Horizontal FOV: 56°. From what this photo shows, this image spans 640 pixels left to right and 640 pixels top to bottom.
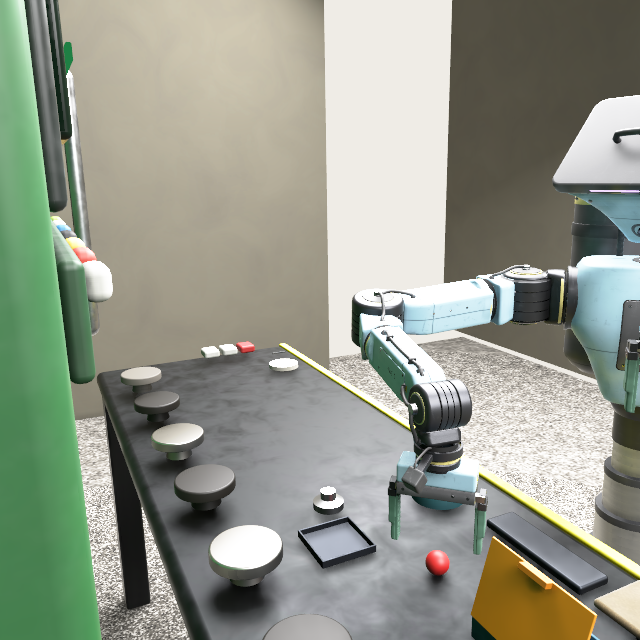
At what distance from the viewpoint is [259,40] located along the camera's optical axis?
3637 millimetres

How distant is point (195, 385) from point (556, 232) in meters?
3.38

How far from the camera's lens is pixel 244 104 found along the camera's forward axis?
3676mm

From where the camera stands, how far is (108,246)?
3506 mm

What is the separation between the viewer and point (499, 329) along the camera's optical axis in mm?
4985

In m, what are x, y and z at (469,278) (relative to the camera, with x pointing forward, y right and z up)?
(5.254, 1.298, 0.360)

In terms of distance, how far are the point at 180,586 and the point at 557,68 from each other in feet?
14.08

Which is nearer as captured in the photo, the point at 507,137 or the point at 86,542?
the point at 86,542

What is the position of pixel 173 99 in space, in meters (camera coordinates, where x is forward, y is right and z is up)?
(3.495, -0.846, 1.273)

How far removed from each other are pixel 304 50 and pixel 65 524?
3.81m

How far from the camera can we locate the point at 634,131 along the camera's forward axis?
1002 millimetres

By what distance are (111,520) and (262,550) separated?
1.93 m

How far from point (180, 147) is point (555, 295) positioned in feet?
9.47

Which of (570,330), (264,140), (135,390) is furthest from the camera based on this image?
(264,140)

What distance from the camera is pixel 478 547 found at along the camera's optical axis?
0.87m

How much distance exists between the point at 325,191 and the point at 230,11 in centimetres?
120.4

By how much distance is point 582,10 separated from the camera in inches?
154.22

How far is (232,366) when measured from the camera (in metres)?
1.93

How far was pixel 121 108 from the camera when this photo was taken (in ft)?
11.11

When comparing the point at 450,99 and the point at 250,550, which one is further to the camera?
the point at 450,99

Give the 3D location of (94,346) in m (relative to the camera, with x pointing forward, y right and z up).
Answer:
(3.587, -1.337, -0.157)

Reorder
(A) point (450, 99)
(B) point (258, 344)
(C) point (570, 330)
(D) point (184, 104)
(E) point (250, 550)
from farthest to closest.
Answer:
1. (A) point (450, 99)
2. (B) point (258, 344)
3. (D) point (184, 104)
4. (C) point (570, 330)
5. (E) point (250, 550)
